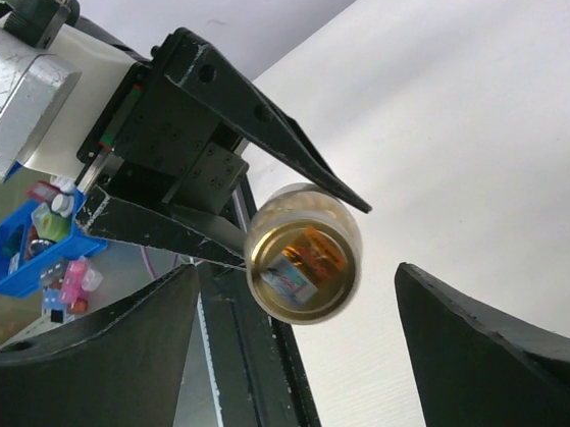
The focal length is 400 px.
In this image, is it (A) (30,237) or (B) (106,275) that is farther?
(A) (30,237)

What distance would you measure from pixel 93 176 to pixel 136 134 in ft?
0.086

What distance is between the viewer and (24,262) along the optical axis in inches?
36.48

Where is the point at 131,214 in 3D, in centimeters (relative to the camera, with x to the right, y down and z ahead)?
(-6.7, 0.1, 17.6)

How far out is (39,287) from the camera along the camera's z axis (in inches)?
38.14

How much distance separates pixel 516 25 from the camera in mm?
540

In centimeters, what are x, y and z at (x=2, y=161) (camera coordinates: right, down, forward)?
(-9.2, -1.7, 13.2)

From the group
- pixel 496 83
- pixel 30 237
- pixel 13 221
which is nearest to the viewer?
pixel 496 83

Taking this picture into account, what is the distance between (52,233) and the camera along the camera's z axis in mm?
856

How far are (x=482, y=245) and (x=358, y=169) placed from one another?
21.2 centimetres

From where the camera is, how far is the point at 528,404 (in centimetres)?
6.2

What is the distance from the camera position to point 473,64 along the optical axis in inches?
21.83

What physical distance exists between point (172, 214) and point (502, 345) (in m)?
0.157

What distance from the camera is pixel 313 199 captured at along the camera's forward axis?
0.154 metres

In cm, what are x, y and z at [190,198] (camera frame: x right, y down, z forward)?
(-5.2, -0.8, 22.4)

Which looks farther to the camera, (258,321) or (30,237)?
(30,237)

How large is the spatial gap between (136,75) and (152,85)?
0.033 ft

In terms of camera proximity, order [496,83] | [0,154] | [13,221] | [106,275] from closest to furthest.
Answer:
[0,154], [496,83], [106,275], [13,221]

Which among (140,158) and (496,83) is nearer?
(140,158)

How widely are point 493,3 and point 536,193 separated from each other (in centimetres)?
30.9

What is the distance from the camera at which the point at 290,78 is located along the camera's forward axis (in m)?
0.760

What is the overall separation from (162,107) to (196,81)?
24 millimetres

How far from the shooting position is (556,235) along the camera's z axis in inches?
16.59
